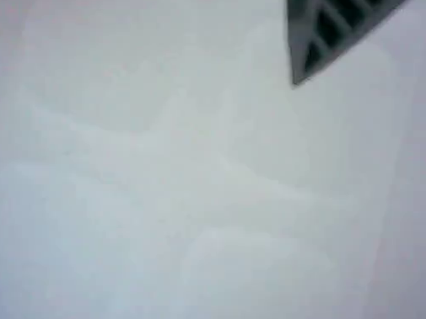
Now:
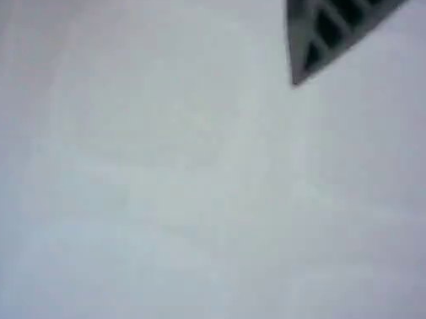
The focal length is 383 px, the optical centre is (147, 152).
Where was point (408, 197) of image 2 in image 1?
[381, 265]
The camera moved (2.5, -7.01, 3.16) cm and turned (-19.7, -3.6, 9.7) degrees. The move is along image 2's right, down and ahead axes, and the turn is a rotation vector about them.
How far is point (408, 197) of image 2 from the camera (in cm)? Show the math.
Same point in image 1: (381, 265)
Lens distortion: small
With the camera's turn undone = (381, 265) rotated by (19.7, 3.6, -9.7) degrees = (414, 89)
Disparity in y = 89 − 197 = -108 px
Pixels from centre = 89 − 152 = -63 px
Depth = (focal length × move down − pixels from centre × move ahead) ÷ disparity = (383 × (-7.01) − (-63) × 3.16) ÷ (-108) = (-2684.83 − (-199.08)) ÷ (-108) = -2485.75 ÷ (-108) = 23.0 cm
